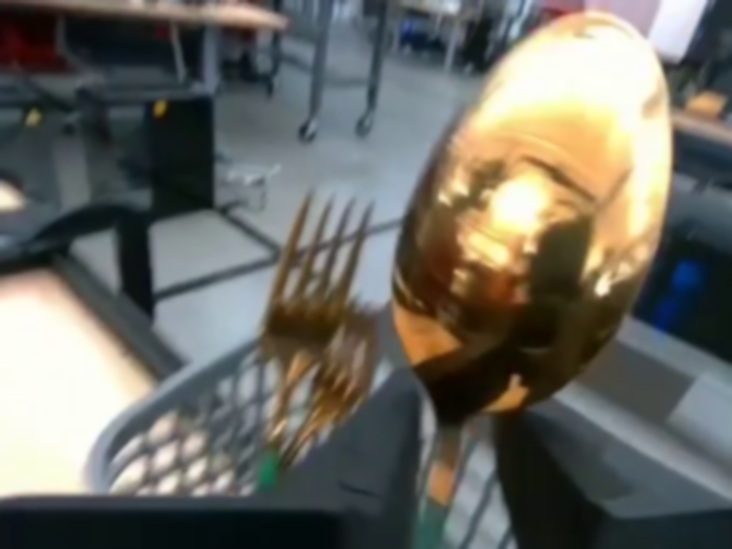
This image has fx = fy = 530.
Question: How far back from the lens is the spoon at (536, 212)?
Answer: roughly 7.0 centimeters

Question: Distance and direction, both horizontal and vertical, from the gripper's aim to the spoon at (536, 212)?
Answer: right: 0.7 centimeters, up: 4.2 centimeters

